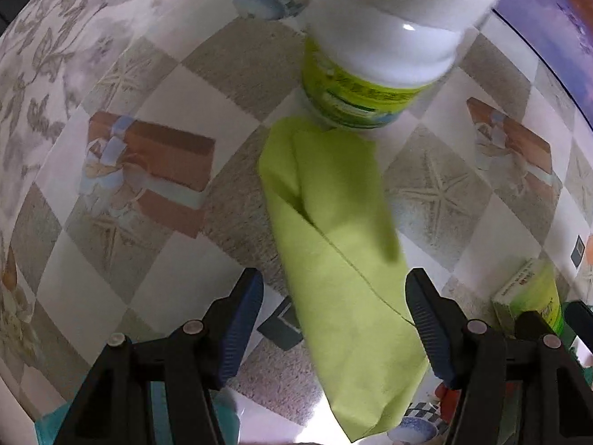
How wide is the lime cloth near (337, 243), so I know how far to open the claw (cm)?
Somewhere near 5.9 centimeters.
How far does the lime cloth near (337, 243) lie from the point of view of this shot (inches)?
Looks like 5.0 inches.
